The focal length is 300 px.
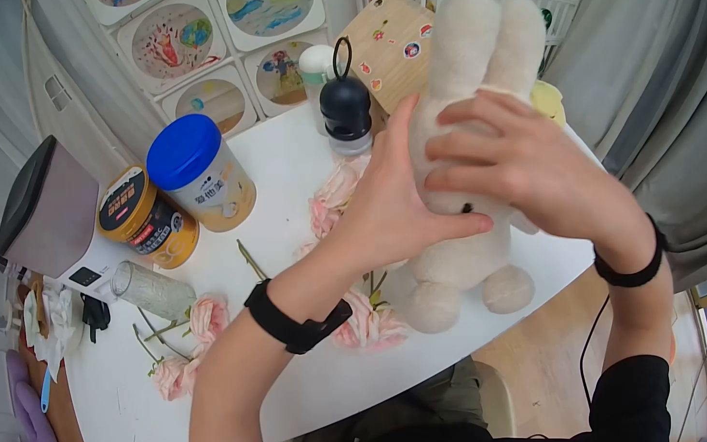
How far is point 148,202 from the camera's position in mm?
367

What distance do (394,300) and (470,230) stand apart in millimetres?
196

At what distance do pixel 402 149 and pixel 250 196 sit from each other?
359mm

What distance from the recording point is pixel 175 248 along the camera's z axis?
45.3 centimetres

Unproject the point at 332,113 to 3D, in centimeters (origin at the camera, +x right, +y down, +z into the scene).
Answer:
(-3.2, -16.2, 42.7)

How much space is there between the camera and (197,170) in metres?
0.368

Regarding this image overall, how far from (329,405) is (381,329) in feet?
0.464

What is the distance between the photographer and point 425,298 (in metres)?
0.306

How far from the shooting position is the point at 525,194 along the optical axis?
0.165 metres

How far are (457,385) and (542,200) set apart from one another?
486 millimetres

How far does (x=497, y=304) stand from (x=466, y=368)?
30.3cm

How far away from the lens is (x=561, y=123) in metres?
0.390

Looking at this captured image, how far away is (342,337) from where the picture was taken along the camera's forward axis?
344 millimetres

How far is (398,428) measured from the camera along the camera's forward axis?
1.383ft

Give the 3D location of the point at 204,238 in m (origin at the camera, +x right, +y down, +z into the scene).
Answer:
(-0.284, 0.028, 0.515)

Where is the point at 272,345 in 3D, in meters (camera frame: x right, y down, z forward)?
(-0.063, 0.094, 0.206)

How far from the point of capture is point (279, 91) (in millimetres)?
1557

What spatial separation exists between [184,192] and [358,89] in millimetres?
293
